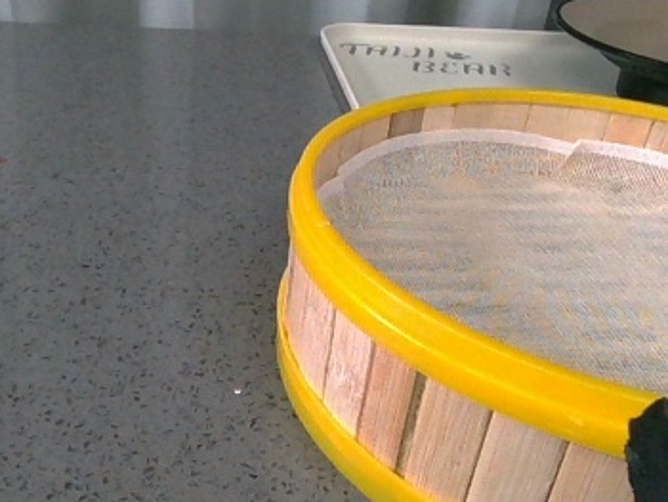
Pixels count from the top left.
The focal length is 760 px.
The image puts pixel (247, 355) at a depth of 27 centimetres.
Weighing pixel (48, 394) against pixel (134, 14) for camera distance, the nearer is pixel (48, 394).
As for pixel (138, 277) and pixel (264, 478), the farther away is pixel (138, 277).
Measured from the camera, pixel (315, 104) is 52 centimetres away.
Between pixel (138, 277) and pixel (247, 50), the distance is 36 centimetres.
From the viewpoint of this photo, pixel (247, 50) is 62 centimetres away.
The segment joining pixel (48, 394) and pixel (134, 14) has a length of 51 centimetres.
